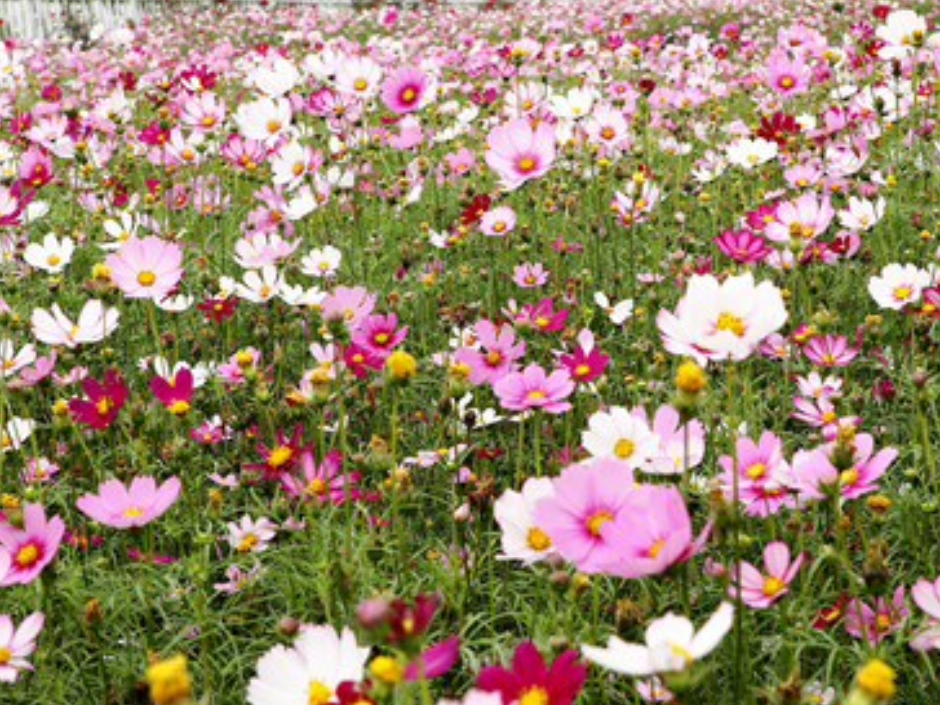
Query: Determine the length of the white cosmos flower at pixel (662, 646).
Result: 60 mm
